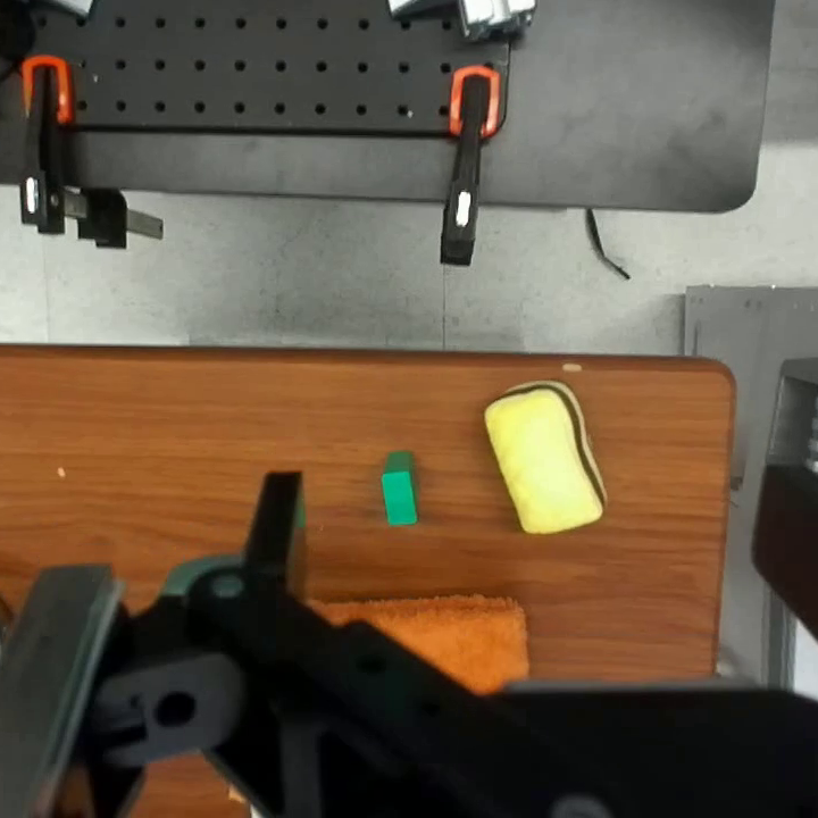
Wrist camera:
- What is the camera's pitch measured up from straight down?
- about 8 degrees
